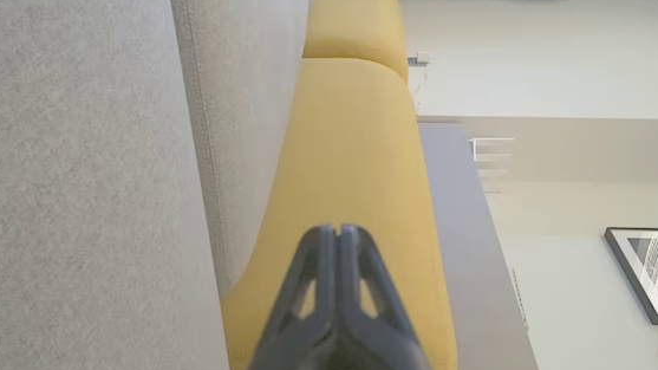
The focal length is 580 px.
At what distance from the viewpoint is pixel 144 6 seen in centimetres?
34.0

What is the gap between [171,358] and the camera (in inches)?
14.55

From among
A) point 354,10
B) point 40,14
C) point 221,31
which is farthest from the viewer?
point 354,10

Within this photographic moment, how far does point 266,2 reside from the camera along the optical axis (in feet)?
2.719

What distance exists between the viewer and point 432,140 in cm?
199.2

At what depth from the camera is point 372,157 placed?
1249 mm

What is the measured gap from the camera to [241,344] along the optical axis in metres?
0.801

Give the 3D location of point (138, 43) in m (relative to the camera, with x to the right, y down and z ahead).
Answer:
(-0.107, -0.080, 0.326)

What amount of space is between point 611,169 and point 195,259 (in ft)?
6.888

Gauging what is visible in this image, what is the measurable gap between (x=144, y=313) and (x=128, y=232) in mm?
53

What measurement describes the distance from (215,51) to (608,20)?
2.944m

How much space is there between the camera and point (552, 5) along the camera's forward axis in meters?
3.226

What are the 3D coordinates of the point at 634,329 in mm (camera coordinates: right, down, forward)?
(857, 405, 1595)

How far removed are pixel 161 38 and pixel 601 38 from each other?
2840 mm

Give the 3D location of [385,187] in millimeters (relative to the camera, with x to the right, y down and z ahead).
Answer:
(113, 5, 1155)

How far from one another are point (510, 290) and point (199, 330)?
42.02 inches

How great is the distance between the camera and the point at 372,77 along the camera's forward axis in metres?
1.618

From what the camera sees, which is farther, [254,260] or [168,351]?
[254,260]

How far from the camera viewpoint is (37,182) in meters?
0.221

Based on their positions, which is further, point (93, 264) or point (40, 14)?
point (93, 264)

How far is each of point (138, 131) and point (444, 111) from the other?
6.200 ft

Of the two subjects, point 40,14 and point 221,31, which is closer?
point 40,14

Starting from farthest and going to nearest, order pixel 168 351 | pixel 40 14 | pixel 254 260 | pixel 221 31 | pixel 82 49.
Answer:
pixel 254 260, pixel 221 31, pixel 168 351, pixel 82 49, pixel 40 14
